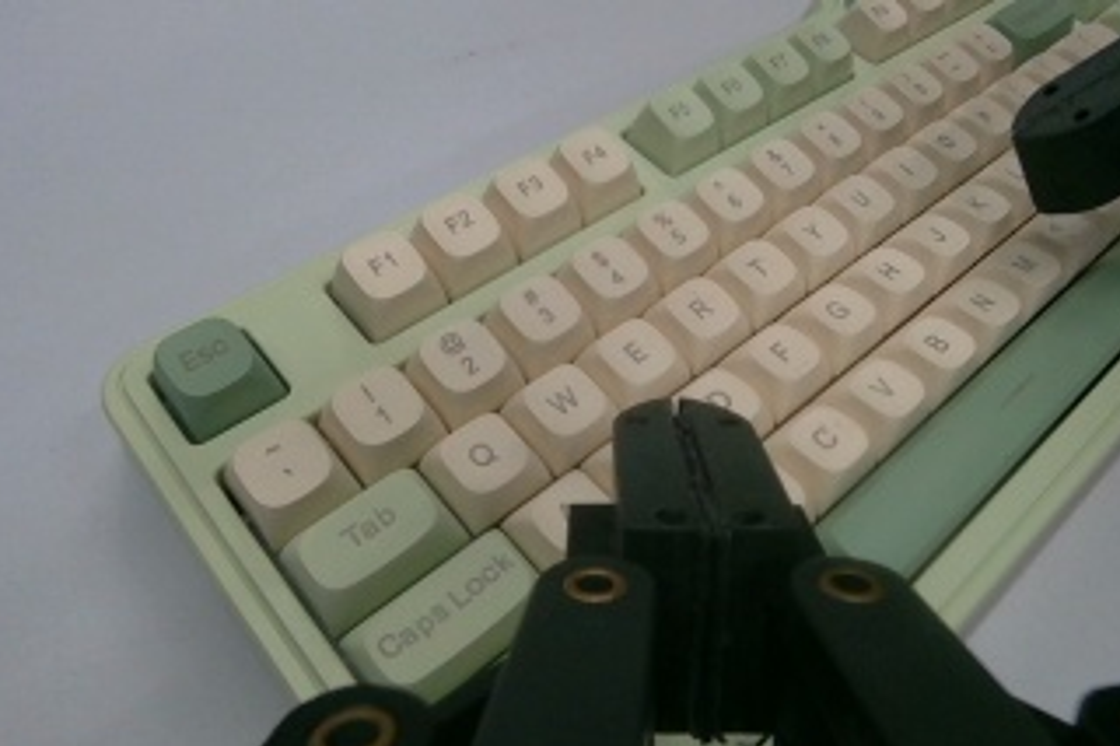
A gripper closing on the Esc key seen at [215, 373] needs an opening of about 2 cm.
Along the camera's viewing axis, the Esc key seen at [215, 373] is 14 cm out.
